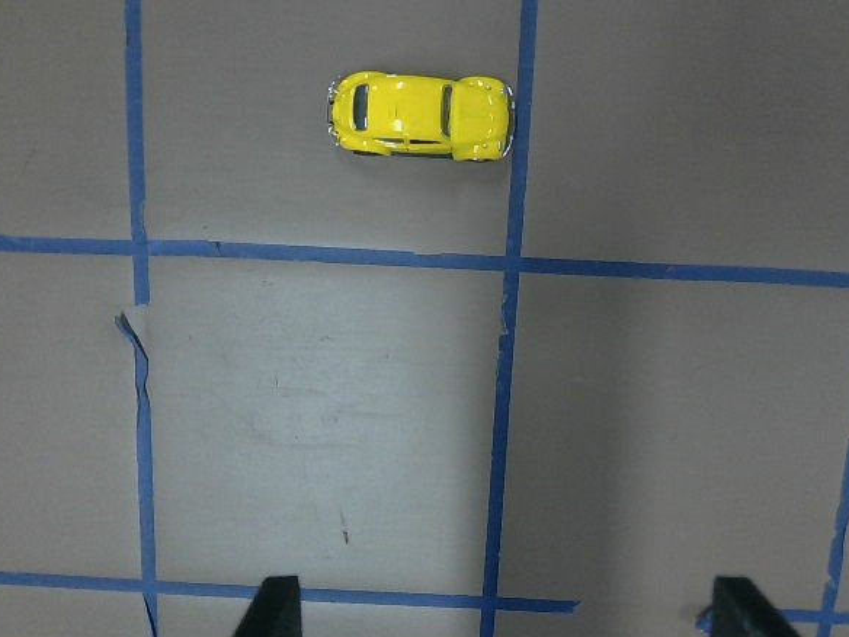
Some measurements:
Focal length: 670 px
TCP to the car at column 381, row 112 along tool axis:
9.9 inches
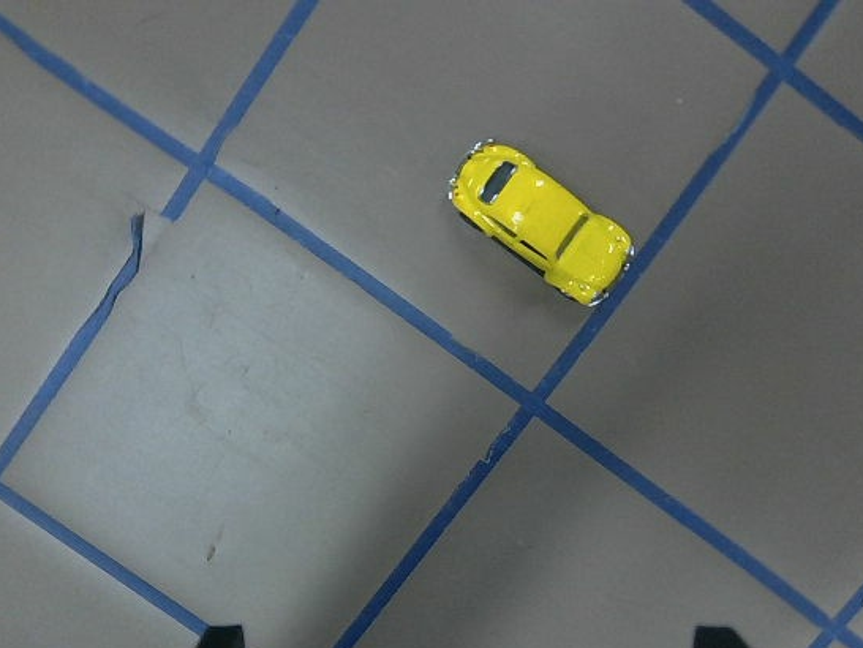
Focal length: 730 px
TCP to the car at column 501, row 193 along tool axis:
10.1 inches
